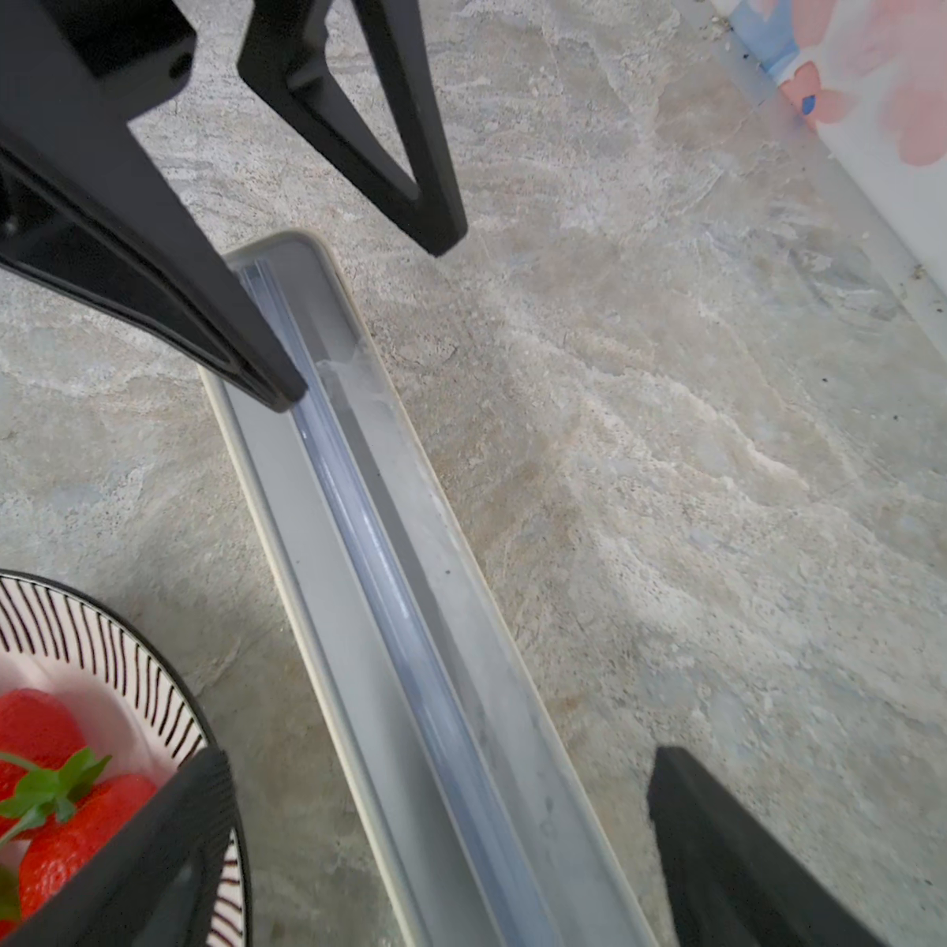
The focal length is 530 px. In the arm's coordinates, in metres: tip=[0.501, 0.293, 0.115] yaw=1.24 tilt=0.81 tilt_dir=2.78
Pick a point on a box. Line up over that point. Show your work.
Box: at (406, 573)
Spot straight below the gripper: (451, 751)
Offset right in the image ≈ -0.011 m
Offset up in the image ≈ 0.039 m
Image right, in the arm's axes = (cos(yaw), sin(yaw)) = (cos(1.24), sin(1.24)) = (0.325, 0.946)
Image up, in the arm's axes = (-sin(yaw), cos(yaw)) = (-0.946, 0.325)
Move = offset right × image right + offset up × image up = -0.011 × (0.325, 0.946) + 0.039 × (-0.946, 0.325) = (-0.040, 0.002) m
New position = tip + move = (0.501, 0.293) + (-0.040, 0.002) = (0.461, 0.295) m
Length of the move = √((-0.040)² + 0.002²) = 0.040 m
Lined up before the move (within 0.02 m)? 0.040 ≥ 0.02, so no
